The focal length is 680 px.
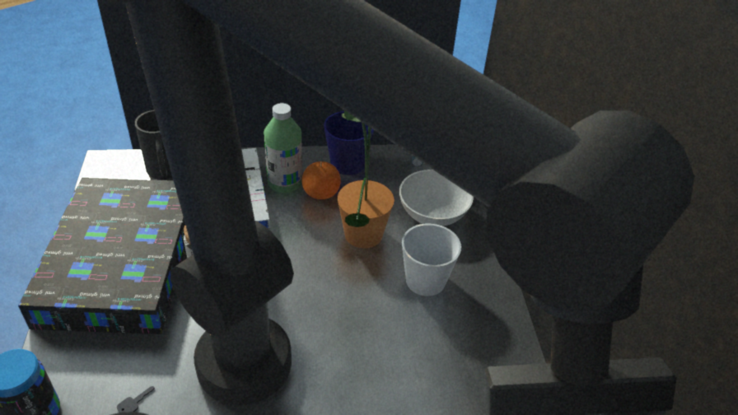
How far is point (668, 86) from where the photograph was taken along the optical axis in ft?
2.097

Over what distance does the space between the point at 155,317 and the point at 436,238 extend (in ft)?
1.438

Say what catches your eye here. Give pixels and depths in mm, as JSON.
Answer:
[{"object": "key", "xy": [132, 402], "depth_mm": 903}, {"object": "bowl", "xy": [433, 198], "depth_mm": 1226}, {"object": "box", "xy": [109, 259], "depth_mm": 1016}, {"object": "bottle", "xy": [283, 151], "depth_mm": 1162}]

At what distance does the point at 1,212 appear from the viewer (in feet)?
7.189

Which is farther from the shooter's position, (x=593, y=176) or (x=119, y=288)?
(x=119, y=288)

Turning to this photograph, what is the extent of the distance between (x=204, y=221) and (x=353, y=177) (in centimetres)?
56.6

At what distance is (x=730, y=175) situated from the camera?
1.810 feet

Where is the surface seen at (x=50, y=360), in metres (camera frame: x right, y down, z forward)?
(-0.444, 0.213, 0.948)

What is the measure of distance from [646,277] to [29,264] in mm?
1872

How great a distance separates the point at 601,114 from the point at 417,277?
0.580 metres

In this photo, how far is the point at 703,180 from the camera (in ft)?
1.929

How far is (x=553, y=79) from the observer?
36.39 inches

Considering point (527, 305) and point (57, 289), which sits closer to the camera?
point (57, 289)

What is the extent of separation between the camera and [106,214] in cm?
108.5

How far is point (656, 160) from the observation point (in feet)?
1.469

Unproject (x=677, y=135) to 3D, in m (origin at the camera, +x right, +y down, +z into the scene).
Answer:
(0.285, -0.066, 0.626)

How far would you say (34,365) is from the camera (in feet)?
2.705

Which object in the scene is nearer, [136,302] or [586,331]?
[586,331]
